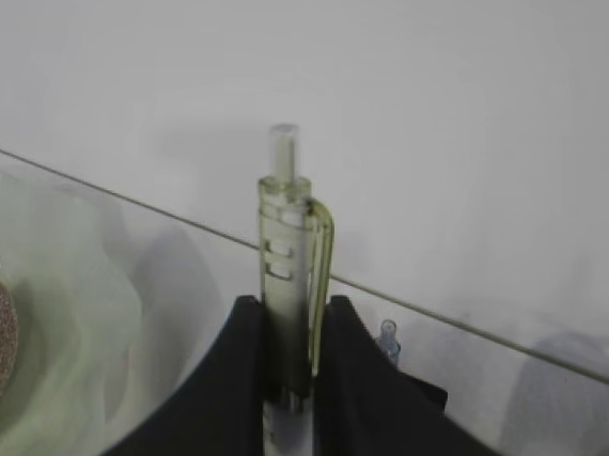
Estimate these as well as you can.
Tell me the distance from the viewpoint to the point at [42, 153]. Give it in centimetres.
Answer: 39
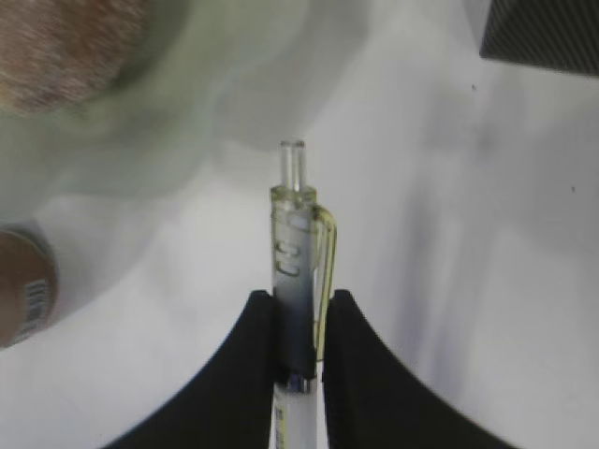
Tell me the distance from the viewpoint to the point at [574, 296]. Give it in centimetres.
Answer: 20
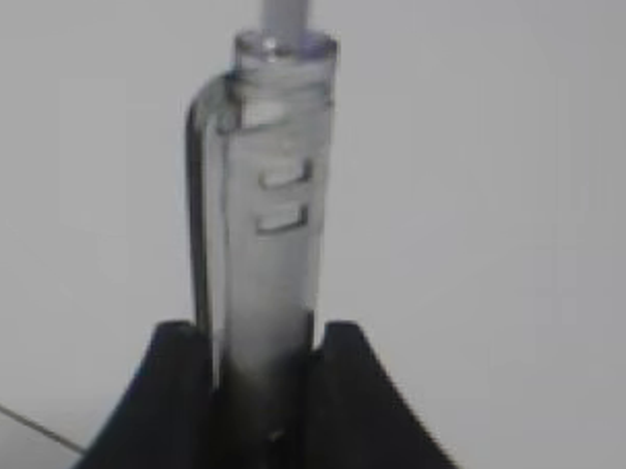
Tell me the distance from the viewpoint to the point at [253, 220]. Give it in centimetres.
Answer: 10
